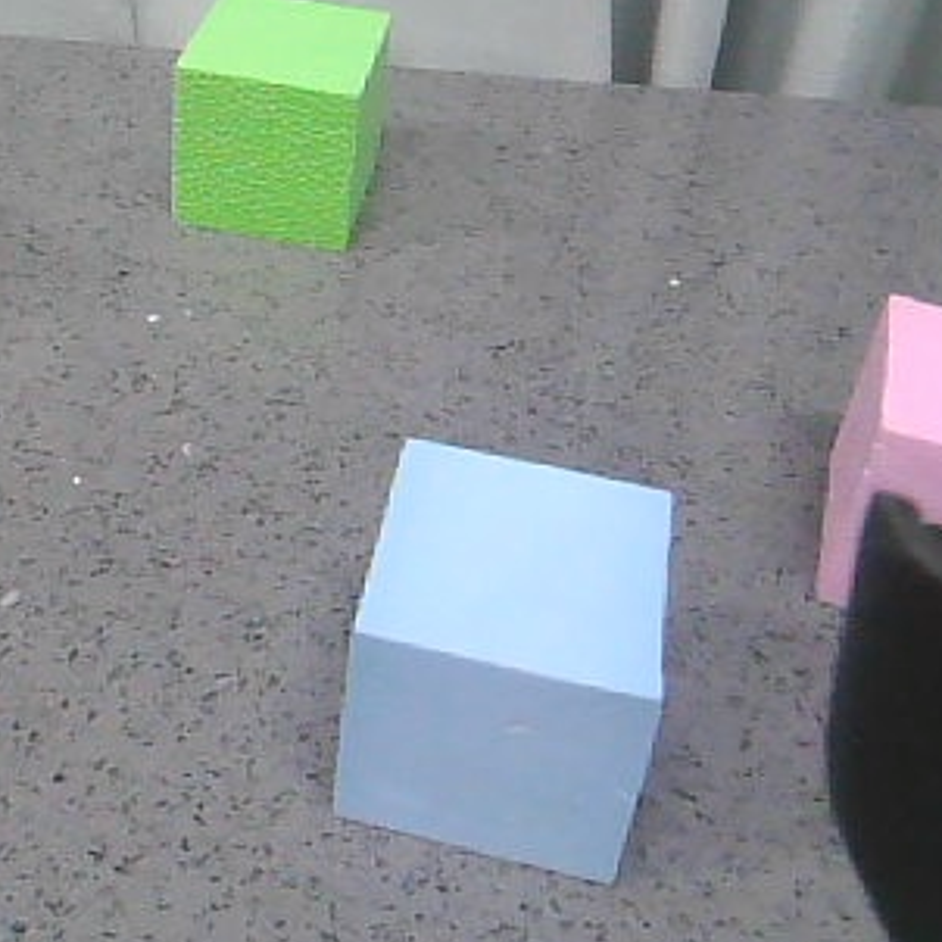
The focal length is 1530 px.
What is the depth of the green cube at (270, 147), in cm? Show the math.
Actual size ≈ 8.1 cm
Edge pixels: (256, 236), (295, 2)
Size in pixels = √((295 − 256)² + (236 − 2)²) = 237 px
Distance = focal length × actual size / size in pixels = 1530 × 8.1 / 237 = 52.3 cm
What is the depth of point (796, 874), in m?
0.33
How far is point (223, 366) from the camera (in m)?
0.46
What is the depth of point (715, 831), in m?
0.34
